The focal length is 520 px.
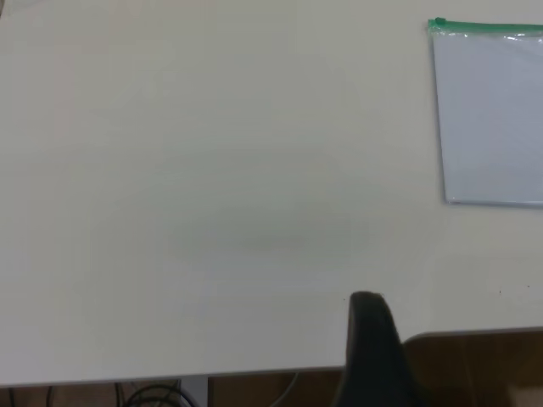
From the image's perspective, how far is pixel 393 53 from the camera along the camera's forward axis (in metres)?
0.596

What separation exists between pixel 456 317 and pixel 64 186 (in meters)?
0.405

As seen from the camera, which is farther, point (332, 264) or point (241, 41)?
point (241, 41)

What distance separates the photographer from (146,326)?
0.473 m

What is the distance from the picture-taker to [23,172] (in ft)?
1.801

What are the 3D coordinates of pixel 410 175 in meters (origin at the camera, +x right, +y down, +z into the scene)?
(0.135, -0.035, 0.529)

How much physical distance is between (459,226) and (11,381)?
432 mm

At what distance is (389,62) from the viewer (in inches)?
23.28

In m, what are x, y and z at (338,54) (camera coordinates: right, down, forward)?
(0.070, -0.179, 0.600)

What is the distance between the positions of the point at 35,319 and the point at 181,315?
0.440 feet

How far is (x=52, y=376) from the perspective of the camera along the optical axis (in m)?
0.459

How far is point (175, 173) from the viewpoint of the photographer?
0.541 meters

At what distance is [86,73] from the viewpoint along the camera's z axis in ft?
1.978

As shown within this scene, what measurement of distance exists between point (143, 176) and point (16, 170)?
136mm

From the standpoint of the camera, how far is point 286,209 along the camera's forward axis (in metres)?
0.518

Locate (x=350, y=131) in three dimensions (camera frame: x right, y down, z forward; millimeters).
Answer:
(78, -83, 554)

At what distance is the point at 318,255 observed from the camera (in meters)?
0.496

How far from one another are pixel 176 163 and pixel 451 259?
291 millimetres

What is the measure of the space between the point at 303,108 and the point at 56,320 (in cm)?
32.6
